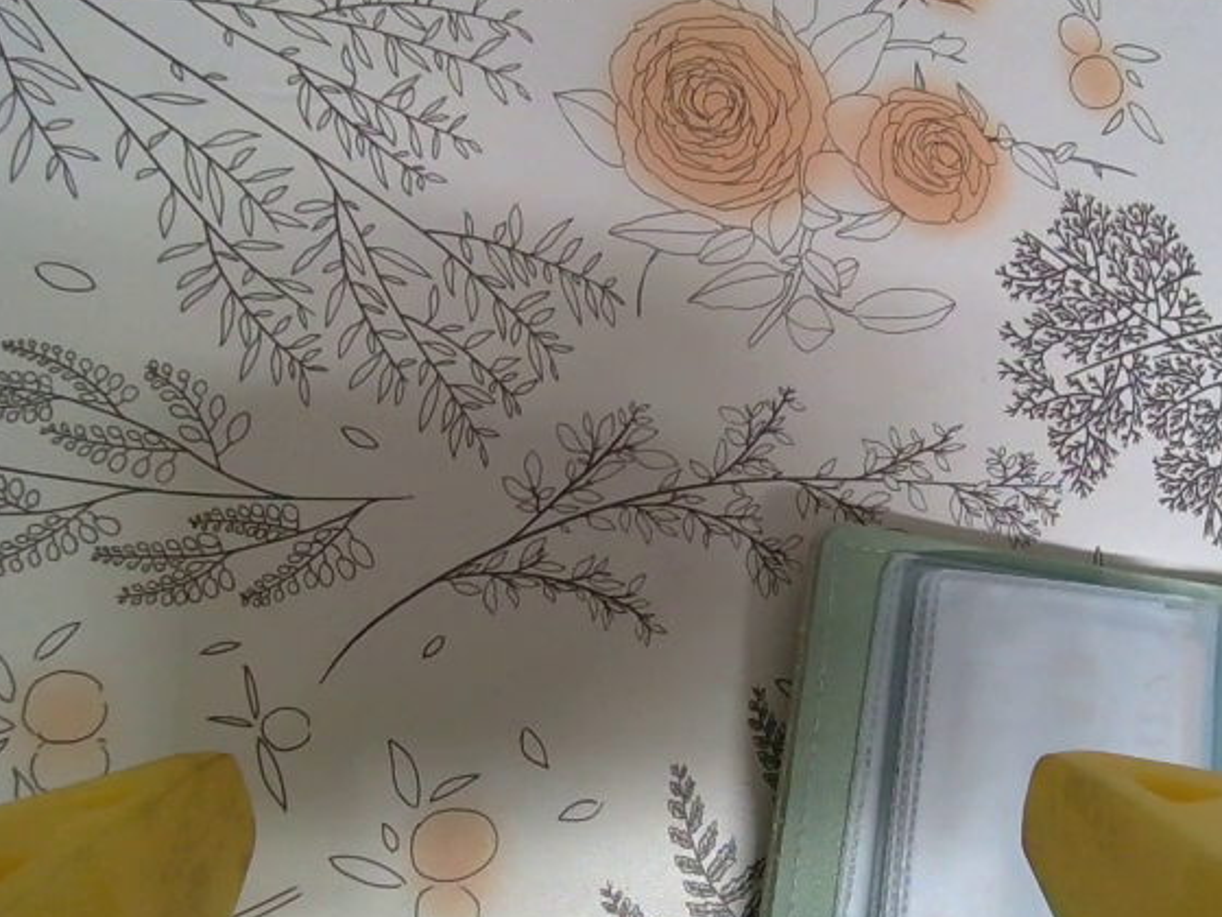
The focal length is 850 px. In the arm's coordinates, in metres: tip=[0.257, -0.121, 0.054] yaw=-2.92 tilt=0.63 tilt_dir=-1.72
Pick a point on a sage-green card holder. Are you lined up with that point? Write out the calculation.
Sage-green card holder: at (954, 664)
Going straight down, the gripper lands at: (599, 726)
Offset right in the image ~ 0.055 m
Offset up in the image ~ 0.009 m
Image right, in the arm's axes = (cos(yaw), sin(yaw)) = (cos(-2.92), sin(-2.92)) = (-0.976, -0.220)
Image up, in the arm's axes = (-sin(yaw), cos(yaw)) = (0.220, -0.976)
Move = offset right * image right + offset up * image up = 0.055 * (-0.976, -0.220) + 0.009 * (0.220, -0.976) = (-0.052, -0.021) m
Goal = tip + move = (0.257, -0.121) + (-0.052, -0.021) = (0.205, -0.142) m
Length of the move = sqrt((-0.052)**2 + (-0.021)**2) = 0.056 m
Lined up (within 0.02 m)? 0.056 >= 0.02, so no
